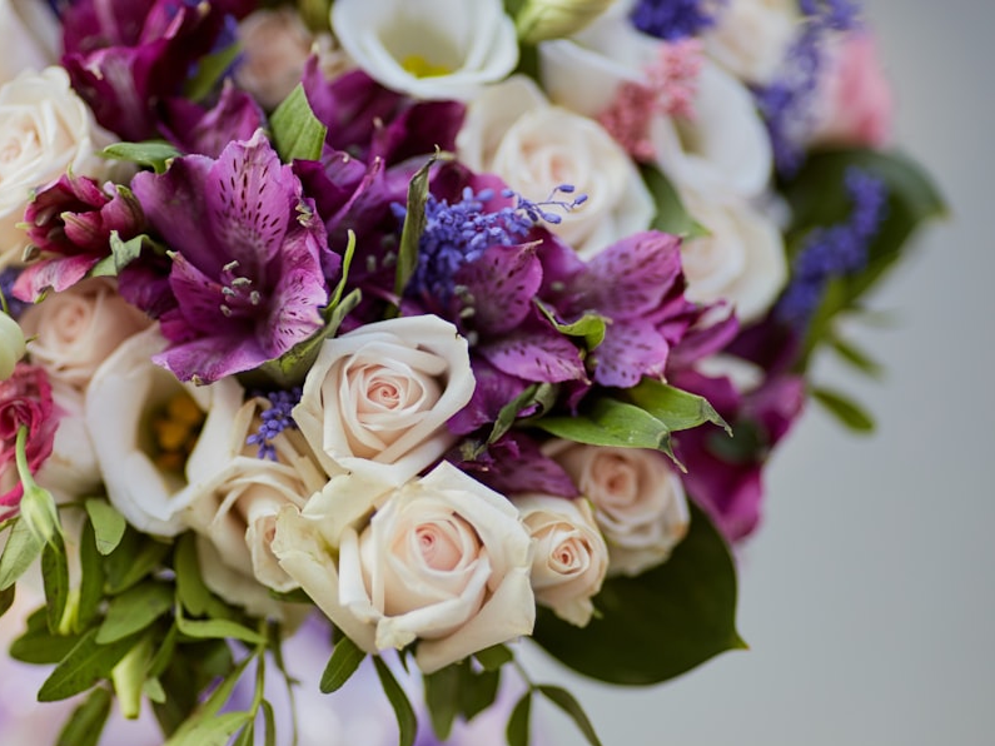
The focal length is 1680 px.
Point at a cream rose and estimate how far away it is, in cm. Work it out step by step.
Position in the image: (422, 570)
Edge pixels: (282, 565), (527, 572)
Span in pixels = √((527 - 282)² + (572 - 565)²) = 245 px
Actual span ≈ 5.2 cm
Distance = focal length × actual span / span in pixels = 1680 × 5.2 / 245 = 35.7 cm
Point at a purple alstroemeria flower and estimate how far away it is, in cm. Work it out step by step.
Position in the image: (237, 259)
Edge pixels: (229, 144), (244, 369)
Span in pixels = √((244 - 229)² + (369 - 144)²) = 225 px
Actual span ≈ 4.9 cm
Distance = focal length × actual span / span in pixels = 1680 × 4.9 / 225 = 36.6 cm
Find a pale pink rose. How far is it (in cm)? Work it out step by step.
Position in the image: (628, 501)
Edge pixels: (570, 441), (670, 552)
Span in pixels = √((670 - 570)² + (552 - 441)²) = 149 px
Actual span ≈ 3.6 cm
Distance = focal length × actual span / span in pixels = 1680 × 3.6 / 149 = 40.6 cm
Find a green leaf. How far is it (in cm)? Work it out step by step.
Position in the image: (655, 617)
Edge pixels: (565, 665), (732, 575)
Span in pixels = √((732 - 565)² + (665 - 575)²) = 190 px
Actual span ≈ 5.0 cm
Distance = focal length × actual span / span in pixels = 1680 × 5.0 / 190 = 44.2 cm
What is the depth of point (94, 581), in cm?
37.8
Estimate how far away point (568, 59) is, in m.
0.422
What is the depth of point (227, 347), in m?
0.367
